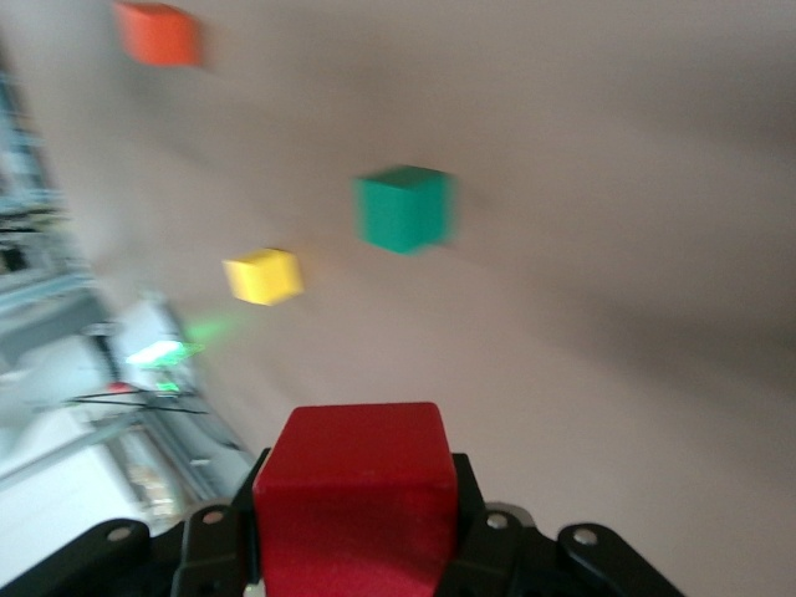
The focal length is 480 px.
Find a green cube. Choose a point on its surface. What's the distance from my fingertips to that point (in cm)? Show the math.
Where the fingertips would meet: pixel (369, 475), depth ~ 16.4 cm
Green cube: pixel (404, 202), depth ~ 31.8 cm
Ahead = object depth - fingertip depth = 31.8 - 16.4 = 15.4 cm
Right of the fingertips ~ 1.3 cm
Down from the fingertips ~ -12.5 cm
Total distance = sqrt(ahead**2 + right**2 + down**2) = sqrt(15.4**2 + 1.3**2 + (-12.5)**2) = 19.9 cm
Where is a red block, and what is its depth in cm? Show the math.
Pixel: (355, 485)
Opposite edges: (255, 499), (457, 499)
Span in the image = 457 - 255 = 202 px
Actual span ~ 5.1 cm
Depth = focal length * actual span / span in the image = 480 * 5.1 / 202 = 12.1 cm
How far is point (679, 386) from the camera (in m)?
0.281
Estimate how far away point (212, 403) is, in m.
1.020
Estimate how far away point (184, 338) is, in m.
0.982
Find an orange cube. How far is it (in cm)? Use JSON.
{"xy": [158, 34], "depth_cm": 50.0}
